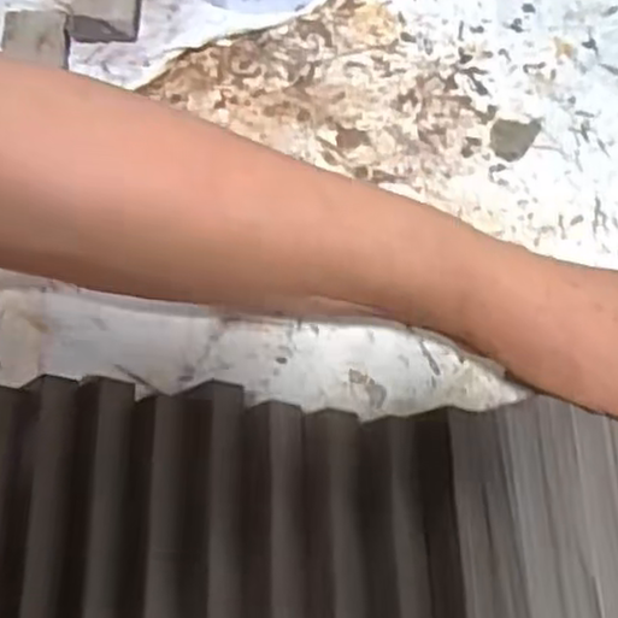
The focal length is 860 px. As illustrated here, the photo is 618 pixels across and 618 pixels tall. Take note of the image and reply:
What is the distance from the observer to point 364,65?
43.7 cm

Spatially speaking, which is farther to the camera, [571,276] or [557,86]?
[557,86]

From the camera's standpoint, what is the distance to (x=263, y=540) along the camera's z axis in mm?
321

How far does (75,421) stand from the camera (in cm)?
33.5

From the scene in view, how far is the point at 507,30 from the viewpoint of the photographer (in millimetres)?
437

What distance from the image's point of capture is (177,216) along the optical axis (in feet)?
0.987

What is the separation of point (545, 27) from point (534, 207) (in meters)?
0.105

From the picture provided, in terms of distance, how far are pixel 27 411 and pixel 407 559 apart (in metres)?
0.155

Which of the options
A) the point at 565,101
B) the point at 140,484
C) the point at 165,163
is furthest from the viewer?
the point at 565,101

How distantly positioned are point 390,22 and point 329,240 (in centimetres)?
19.4

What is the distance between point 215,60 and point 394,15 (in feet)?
0.319

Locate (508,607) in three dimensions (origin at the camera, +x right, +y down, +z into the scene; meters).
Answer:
(0.068, 0.101, 0.297)

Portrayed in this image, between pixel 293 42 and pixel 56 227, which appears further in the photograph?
pixel 293 42

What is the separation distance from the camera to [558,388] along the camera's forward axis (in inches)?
11.98

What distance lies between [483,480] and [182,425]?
115 millimetres

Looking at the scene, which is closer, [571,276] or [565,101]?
[571,276]

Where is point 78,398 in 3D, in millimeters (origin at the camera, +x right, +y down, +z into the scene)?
(-90, 35, 337)

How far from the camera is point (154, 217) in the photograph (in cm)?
30.1

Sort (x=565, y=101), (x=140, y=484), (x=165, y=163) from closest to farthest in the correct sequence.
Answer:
(x=165, y=163), (x=140, y=484), (x=565, y=101)

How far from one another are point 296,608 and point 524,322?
13.0 cm

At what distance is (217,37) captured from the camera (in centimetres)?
43.9

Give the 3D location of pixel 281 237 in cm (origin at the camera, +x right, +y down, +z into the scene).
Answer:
(-1.0, -2.5, 30.3)

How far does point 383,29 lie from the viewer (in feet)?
1.459
